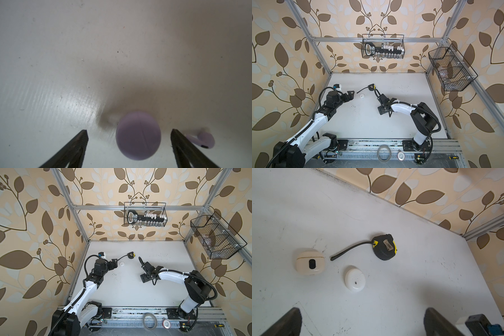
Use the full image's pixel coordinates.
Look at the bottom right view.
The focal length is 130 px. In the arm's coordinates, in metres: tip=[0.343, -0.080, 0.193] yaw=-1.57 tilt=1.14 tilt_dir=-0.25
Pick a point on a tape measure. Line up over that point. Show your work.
Tape measure: at (384, 247)
Going straight down, the gripper lands at: (314, 329)
Gap right in the picture ≈ 0.144 m
Gap up in the picture ≈ 0.181 m
Picture right, in the arm's axes = (cos(yaw), sin(yaw)) = (cos(-1.57), sin(-1.57)) = (0.001, -1.000)
Picture up, in the arm's axes = (-sin(yaw), cos(yaw)) = (1.000, 0.001)
Move = gap right × picture right + gap up × picture up = 0.144 × (0.001, -1.000) + 0.181 × (1.000, 0.001) = (0.181, -0.144) m
New position = tip + move = (0.343, -0.080) + (0.181, -0.144) = (0.524, -0.224) m
Length of the move = √(0.181² + (-0.144)²) = 0.231 m
Lined up before the move (within 0.02 m)? 0.231 ≥ 0.02, so no
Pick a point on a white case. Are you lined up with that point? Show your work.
White case: at (354, 278)
Going straight down, the gripper lands at: (314, 329)
Gap right in the picture ≈ 0.065 m
Gap up in the picture ≈ 0.091 m
Picture right, in the arm's axes = (cos(yaw), sin(yaw)) = (cos(-1.57), sin(-1.57)) = (0.001, -1.000)
Picture up, in the arm's axes = (-sin(yaw), cos(yaw)) = (1.000, 0.001)
Move = gap right × picture right + gap up × picture up = 0.065 × (0.001, -1.000) + 0.091 × (1.000, 0.001) = (0.091, -0.065) m
New position = tip + move = (0.343, -0.080) + (0.091, -0.065) = (0.434, -0.145) m
Length of the move = √(0.091² + (-0.065)²) = 0.112 m
Lined up (within 0.02 m)? 0.112 ≥ 0.02, so no
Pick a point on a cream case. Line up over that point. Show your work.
Cream case: at (309, 262)
Going straight down, the gripper lands at: (314, 329)
Gap right in the picture ≈ -0.036 m
Gap up in the picture ≈ 0.104 m
Picture right, in the arm's axes = (cos(yaw), sin(yaw)) = (cos(-1.57), sin(-1.57)) = (0.001, -1.000)
Picture up, in the arm's axes = (-sin(yaw), cos(yaw)) = (1.000, 0.001)
Move = gap right × picture right + gap up × picture up = -0.036 × (0.001, -1.000) + 0.104 × (1.000, 0.001) = (0.104, 0.036) m
New position = tip + move = (0.343, -0.080) + (0.104, 0.036) = (0.447, -0.044) m
Length of the move = √(0.104² + 0.036²) = 0.110 m
Lined up before the move (within 0.02 m)? 0.110 ≥ 0.02, so no
